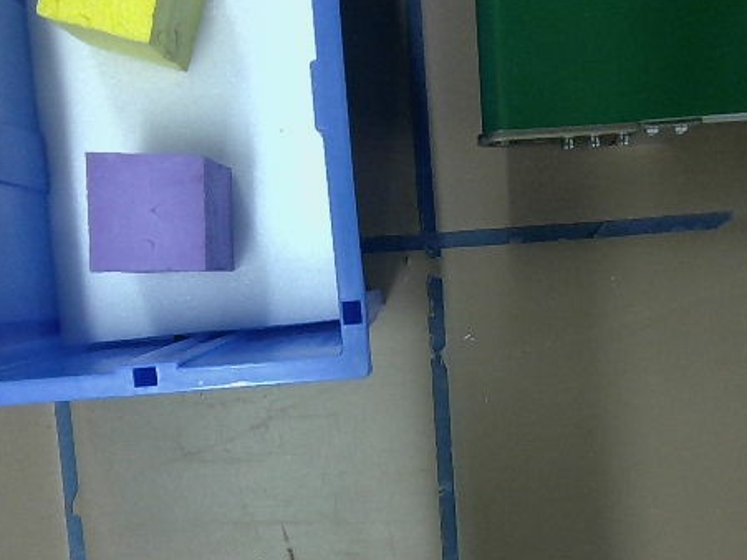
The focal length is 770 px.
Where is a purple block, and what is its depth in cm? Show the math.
Pixel: (161, 212)
Edges: (88, 212), (231, 212)
Size in the image = 231 - 88 = 143 px
Physical size: about 7.4 cm
Depth = focal length * physical size / size in the image = 770 * 7.4 / 143 = 39.8 cm
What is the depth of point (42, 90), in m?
0.436
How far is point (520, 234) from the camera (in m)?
0.467
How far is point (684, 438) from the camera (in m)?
0.476
